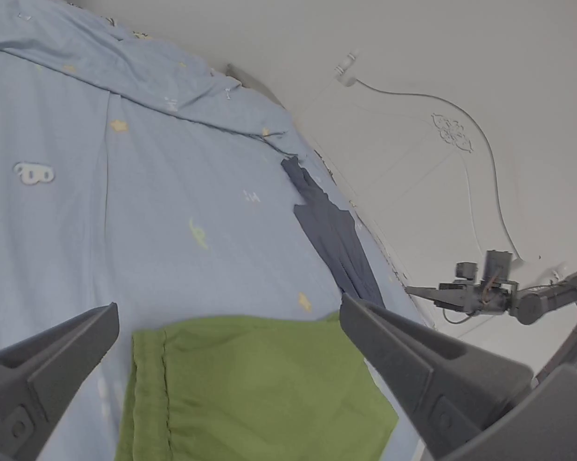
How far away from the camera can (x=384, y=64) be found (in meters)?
1.077

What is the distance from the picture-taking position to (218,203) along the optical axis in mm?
420

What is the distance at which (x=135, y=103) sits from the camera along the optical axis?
389mm

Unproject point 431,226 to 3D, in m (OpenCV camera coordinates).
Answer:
(0.589, -0.001, 0.960)

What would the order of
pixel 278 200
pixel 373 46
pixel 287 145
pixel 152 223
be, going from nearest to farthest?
1. pixel 152 223
2. pixel 278 200
3. pixel 287 145
4. pixel 373 46

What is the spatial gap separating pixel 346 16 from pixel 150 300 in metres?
1.798

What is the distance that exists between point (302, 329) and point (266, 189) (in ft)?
1.159

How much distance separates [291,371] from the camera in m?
0.295

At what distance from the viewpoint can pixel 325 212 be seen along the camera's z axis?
0.744 metres

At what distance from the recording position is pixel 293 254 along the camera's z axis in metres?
0.514

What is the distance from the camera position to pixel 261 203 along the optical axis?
0.537 metres

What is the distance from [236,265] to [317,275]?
0.226 m

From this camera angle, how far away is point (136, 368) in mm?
173

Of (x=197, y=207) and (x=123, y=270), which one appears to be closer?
(x=123, y=270)

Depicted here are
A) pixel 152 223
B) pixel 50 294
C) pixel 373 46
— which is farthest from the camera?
pixel 373 46

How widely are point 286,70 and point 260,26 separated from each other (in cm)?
35.4

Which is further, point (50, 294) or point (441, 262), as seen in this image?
point (441, 262)

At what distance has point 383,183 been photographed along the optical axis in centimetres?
108.7

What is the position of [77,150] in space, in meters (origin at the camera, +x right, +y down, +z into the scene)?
(-0.284, -0.101, 0.235)

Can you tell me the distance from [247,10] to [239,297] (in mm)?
1641

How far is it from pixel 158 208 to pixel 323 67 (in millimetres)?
1437

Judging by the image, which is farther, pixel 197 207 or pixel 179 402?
pixel 197 207

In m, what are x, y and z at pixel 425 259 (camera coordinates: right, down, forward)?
(0.561, 0.131, 0.970)
